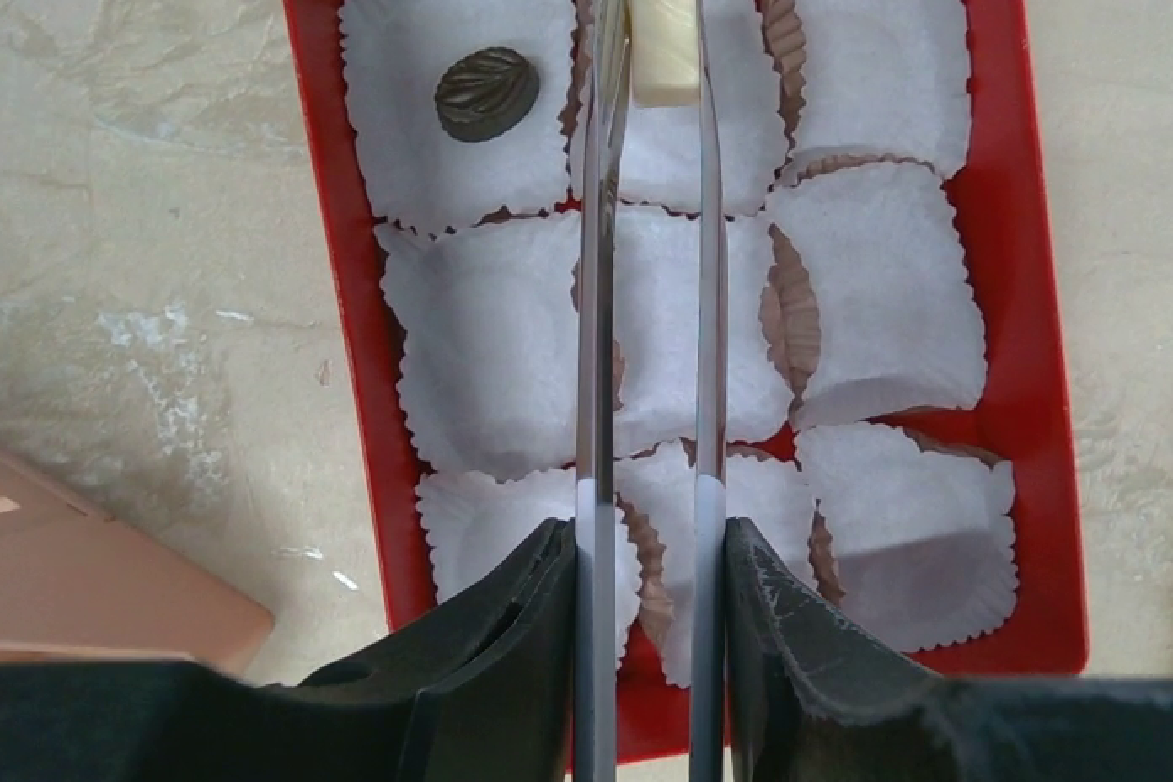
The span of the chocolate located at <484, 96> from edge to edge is 3.4 centimetres.
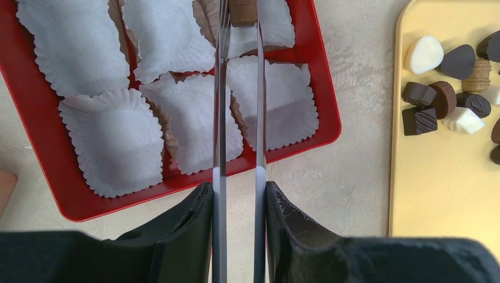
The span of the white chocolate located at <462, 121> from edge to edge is 2.7 centimetres.
